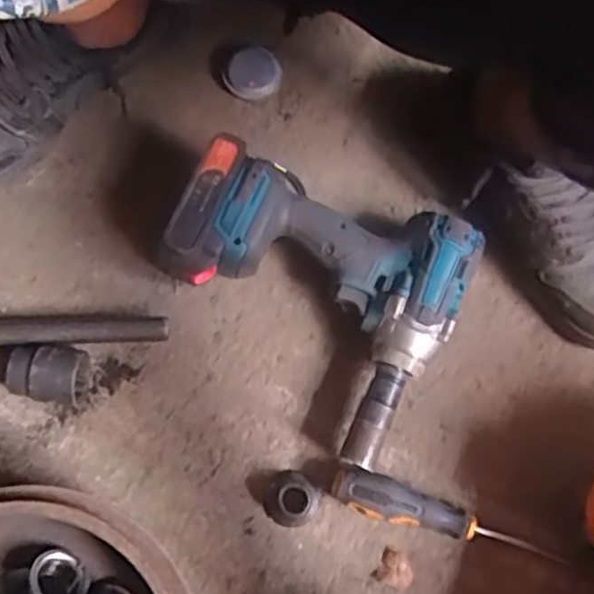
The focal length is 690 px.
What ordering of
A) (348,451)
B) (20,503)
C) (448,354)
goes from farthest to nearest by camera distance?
(448,354), (348,451), (20,503)

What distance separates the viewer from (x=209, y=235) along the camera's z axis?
0.514 metres

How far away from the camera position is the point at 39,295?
0.567 metres

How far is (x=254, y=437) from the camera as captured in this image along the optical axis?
1.829 ft

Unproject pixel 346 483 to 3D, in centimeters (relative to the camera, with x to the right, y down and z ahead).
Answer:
(3.7, 13.9, 52.7)

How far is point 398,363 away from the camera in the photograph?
1.765ft

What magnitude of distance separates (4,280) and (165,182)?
161 millimetres

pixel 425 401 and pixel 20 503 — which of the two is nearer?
pixel 20 503

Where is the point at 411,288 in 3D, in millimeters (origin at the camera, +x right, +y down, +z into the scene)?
(87, -7, 539)

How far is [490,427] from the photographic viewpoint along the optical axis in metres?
0.578

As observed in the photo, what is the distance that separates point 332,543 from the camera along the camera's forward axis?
1.789 feet

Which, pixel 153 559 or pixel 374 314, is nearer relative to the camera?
pixel 153 559

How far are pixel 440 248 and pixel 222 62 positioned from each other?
277 mm

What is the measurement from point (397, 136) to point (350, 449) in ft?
0.947

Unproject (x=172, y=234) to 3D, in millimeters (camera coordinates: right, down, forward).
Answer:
(-92, -46, 507)

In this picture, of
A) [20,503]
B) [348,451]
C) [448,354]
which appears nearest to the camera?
[20,503]

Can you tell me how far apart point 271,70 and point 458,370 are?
0.312 m

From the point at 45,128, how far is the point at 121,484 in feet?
0.966

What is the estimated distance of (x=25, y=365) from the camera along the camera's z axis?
0.515 m

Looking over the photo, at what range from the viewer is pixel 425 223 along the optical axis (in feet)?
1.831

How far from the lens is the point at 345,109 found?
637 millimetres

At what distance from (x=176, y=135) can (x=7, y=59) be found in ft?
0.502

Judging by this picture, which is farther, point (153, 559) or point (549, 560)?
point (549, 560)
